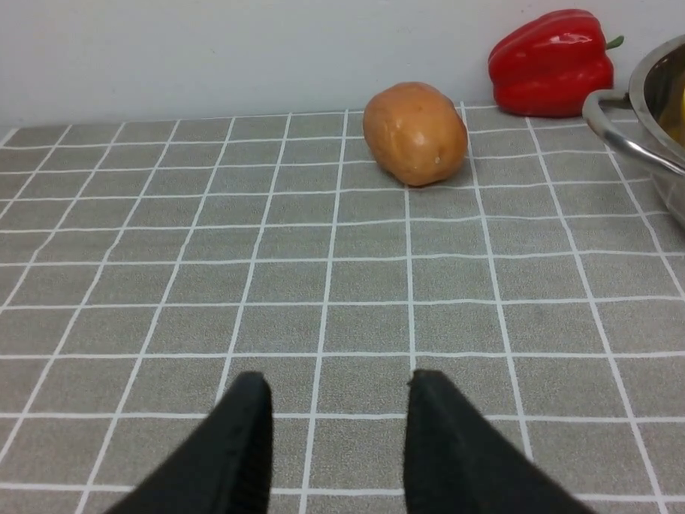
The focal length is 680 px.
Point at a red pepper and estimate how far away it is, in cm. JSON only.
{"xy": [550, 64], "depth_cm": 49.2}
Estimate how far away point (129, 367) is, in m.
0.334
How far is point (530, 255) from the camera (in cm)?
38.3
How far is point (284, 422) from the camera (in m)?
0.298
